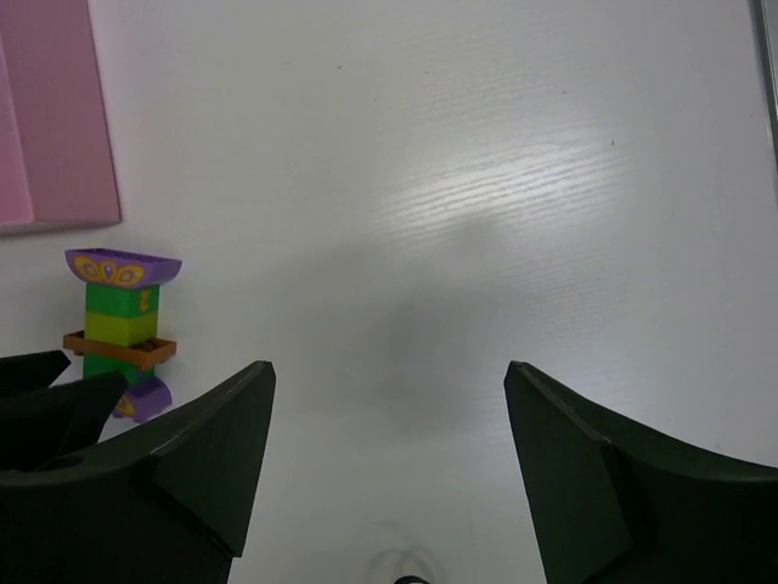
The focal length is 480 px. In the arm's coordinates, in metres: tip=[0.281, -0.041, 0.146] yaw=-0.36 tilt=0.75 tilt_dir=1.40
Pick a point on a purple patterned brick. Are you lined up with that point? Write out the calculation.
Purple patterned brick: at (103, 267)
Going straight down, the gripper lands at: (435, 301)
Error right in the picture ≈ -0.209 m
Error up in the picture ≈ 0.025 m
Picture right, in the arm's axes = (cos(yaw), sin(yaw)) = (cos(-0.36), sin(-0.36)) = (0.936, -0.352)
Picture up, in the arm's axes = (-sin(yaw), cos(yaw)) = (0.352, 0.936)
Move = error right × picture right + error up × picture up = -0.209 × (0.936, -0.352) + 0.025 × (0.352, 0.936) = (-0.187, 0.097) m
Target = tip + move = (0.281, -0.041) + (-0.187, 0.097) = (0.094, 0.056) m
Length of the move = √((-0.187)² + 0.097²) = 0.211 m
Lined up (within 0.02 m)? 0.211 ≥ 0.02, so no
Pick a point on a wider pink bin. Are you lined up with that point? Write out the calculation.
Wider pink bin: at (57, 181)
Going straight down, the gripper lands at: (435, 301)
Error right in the picture ≈ -0.217 m
Error up in the picture ≈ 0.076 m
Picture right, in the arm's axes = (cos(yaw), sin(yaw)) = (cos(-0.36), sin(-0.36)) = (0.936, -0.352)
Picture up, in the arm's axes = (-sin(yaw), cos(yaw)) = (0.352, 0.936)
Move = error right × picture right + error up × picture up = -0.217 × (0.936, -0.352) + 0.076 × (0.352, 0.936) = (-0.176, 0.148) m
Target = tip + move = (0.281, -0.041) + (-0.176, 0.148) = (0.105, 0.107) m
Length of the move = √((-0.176)² + 0.148²) = 0.230 m
Lined up (within 0.02 m)? 0.230 ≥ 0.02, so no
